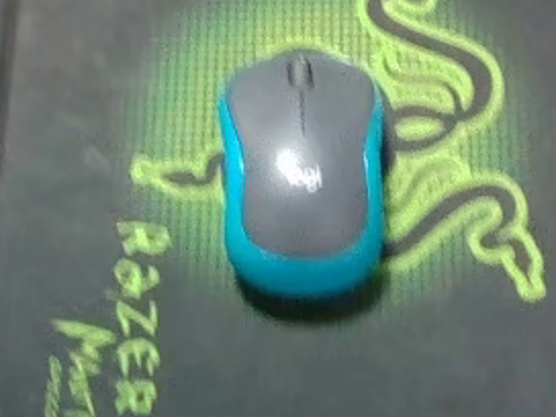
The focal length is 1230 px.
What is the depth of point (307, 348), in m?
0.425
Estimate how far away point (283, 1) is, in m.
0.476
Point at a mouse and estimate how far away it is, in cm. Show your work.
Location: (301, 113)
Edges: (223, 174), (383, 174)
Apparent size = 383 − 223 = 160 px
Real size ≈ 5.4 cm
Depth = focal length × real size / apparent size = 1230 × 5.4 / 160 = 41.5 cm
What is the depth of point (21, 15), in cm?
48.3
